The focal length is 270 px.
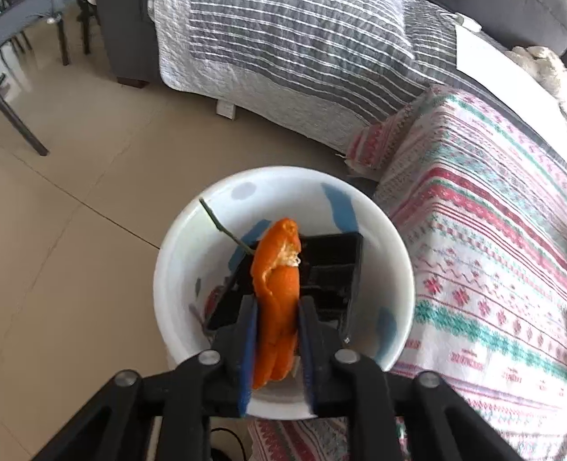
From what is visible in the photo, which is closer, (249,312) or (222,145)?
(249,312)

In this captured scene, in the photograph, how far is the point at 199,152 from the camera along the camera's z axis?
1.949 ft

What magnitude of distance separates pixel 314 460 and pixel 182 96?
2.724 ft

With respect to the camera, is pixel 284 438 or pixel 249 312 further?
pixel 284 438

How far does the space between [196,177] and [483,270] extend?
0.542 meters

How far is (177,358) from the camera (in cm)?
14.9

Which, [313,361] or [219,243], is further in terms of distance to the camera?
[219,243]

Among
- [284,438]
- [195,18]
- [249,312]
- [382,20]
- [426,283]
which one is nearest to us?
[249,312]

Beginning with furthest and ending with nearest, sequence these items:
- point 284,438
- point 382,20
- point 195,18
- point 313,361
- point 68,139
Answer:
point 68,139
point 195,18
point 382,20
point 284,438
point 313,361

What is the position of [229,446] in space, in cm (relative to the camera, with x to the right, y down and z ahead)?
(-9.1, 37.0, 35.7)

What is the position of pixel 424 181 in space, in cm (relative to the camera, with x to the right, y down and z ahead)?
(14.7, -5.2, 25.6)

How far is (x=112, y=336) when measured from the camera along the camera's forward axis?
0.403 m

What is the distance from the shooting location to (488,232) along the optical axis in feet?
0.697

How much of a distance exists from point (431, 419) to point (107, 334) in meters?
0.526

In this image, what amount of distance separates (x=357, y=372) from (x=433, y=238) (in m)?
0.179

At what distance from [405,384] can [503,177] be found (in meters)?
0.325

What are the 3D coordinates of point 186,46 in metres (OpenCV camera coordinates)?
(-0.203, -0.394, 0.463)

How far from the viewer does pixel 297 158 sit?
0.618 m

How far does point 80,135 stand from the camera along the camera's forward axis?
0.580 metres

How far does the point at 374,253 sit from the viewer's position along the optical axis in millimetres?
212

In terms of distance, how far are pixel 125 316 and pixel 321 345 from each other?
471mm

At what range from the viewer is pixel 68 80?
0.691 m

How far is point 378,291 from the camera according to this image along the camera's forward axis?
0.206 meters
